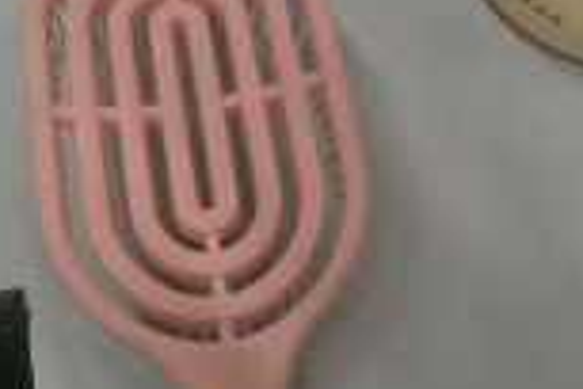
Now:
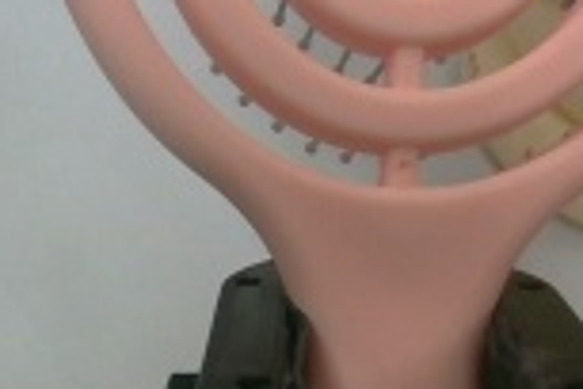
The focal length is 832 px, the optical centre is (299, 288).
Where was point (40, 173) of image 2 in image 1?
hidden
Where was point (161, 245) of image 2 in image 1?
hidden
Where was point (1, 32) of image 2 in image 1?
out of view
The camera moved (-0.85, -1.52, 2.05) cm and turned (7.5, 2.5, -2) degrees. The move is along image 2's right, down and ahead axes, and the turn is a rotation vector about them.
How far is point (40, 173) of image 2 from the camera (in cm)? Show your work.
Same point in image 1: hidden, so can't triangulate
Estimated depth ≈ 21.5 cm
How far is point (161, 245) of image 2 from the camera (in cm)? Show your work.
Same point in image 1: hidden, so can't triangulate
Estimated depth ≈ 20.9 cm
